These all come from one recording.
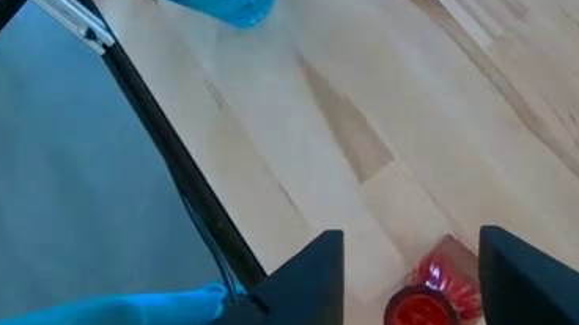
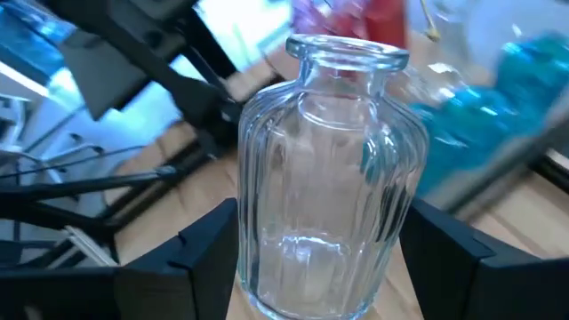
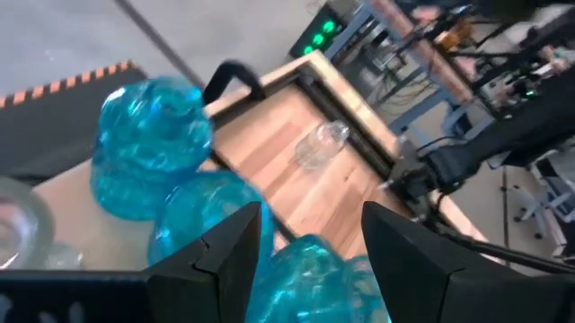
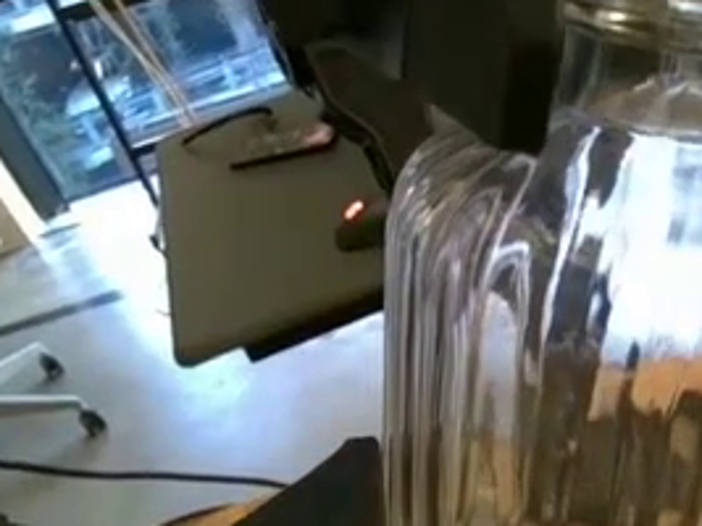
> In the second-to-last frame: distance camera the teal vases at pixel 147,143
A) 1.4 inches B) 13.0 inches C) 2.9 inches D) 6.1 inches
D) 6.1 inches
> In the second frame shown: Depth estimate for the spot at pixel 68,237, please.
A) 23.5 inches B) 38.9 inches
A) 23.5 inches
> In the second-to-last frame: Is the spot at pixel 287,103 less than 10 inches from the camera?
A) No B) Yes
A) No
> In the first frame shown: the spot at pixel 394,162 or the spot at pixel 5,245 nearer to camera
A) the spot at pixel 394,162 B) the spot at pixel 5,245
A) the spot at pixel 394,162
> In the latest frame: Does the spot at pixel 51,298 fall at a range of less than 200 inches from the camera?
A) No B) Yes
B) Yes
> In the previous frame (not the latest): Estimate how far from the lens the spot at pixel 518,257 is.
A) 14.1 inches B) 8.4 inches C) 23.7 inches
C) 23.7 inches
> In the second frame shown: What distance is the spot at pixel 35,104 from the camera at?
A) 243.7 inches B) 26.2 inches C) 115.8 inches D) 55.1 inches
C) 115.8 inches
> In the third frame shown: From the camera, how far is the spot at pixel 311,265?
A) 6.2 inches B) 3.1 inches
A) 6.2 inches
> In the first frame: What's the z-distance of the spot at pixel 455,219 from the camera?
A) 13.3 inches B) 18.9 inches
A) 13.3 inches
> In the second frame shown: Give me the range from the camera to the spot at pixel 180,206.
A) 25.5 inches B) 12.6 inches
A) 25.5 inches
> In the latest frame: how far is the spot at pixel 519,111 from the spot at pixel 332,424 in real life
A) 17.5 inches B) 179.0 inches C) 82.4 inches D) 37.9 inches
C) 82.4 inches
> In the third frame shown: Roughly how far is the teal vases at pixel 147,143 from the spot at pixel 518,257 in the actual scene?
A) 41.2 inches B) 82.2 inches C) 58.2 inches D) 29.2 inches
D) 29.2 inches
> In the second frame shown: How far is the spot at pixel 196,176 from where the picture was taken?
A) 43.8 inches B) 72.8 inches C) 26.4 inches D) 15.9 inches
C) 26.4 inches
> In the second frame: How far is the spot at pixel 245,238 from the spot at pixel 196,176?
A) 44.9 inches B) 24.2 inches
B) 24.2 inches
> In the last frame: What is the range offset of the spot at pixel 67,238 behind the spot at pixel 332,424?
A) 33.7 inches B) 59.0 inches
B) 59.0 inches
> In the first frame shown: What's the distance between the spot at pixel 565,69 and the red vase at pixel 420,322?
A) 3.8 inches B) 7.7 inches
B) 7.7 inches
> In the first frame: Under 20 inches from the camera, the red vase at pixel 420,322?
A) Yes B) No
A) Yes
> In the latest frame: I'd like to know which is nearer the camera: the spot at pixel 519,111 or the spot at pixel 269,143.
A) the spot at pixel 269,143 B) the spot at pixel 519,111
B) the spot at pixel 519,111
